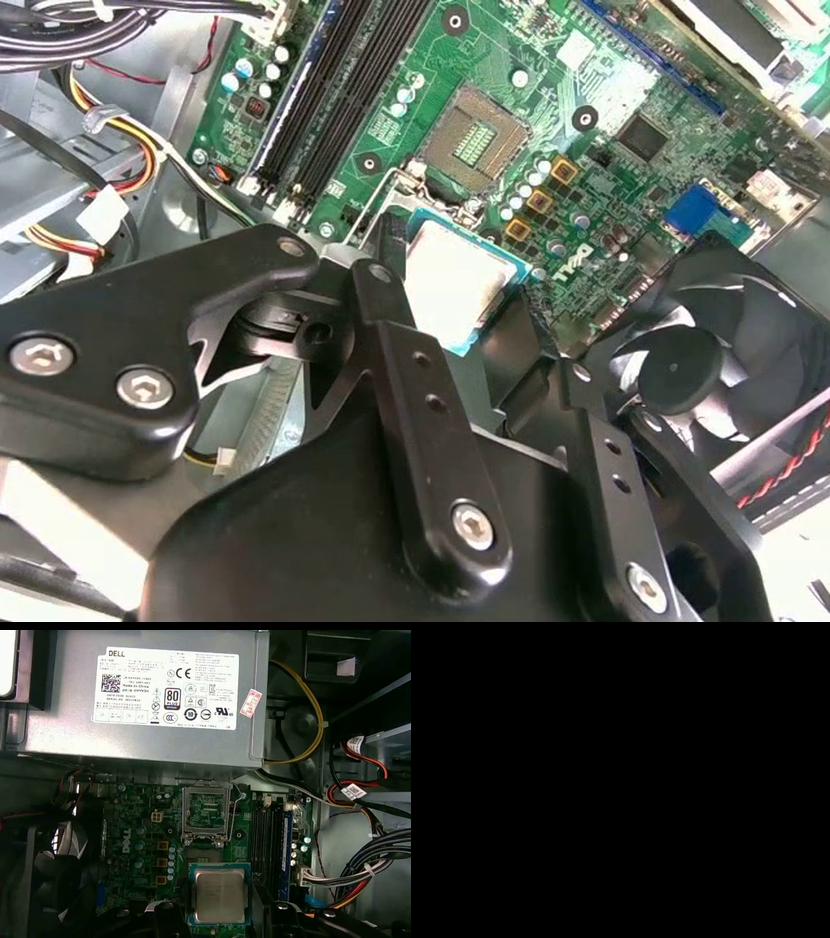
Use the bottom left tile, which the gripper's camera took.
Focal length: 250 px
To grasp the socket at column 205, row 813, the gripper must open about 0.050 metres.
The distance separating the white label at column 154, row 694 and the socket at column 205, row 813 is roughly 0.164 metres.
